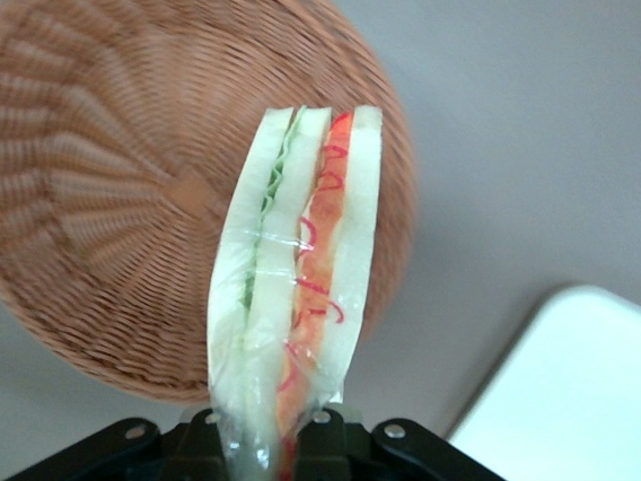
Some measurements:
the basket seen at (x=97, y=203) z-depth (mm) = 315
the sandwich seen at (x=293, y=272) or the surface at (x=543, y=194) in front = sandwich seen at (x=293, y=272)
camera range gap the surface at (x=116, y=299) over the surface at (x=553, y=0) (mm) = 59
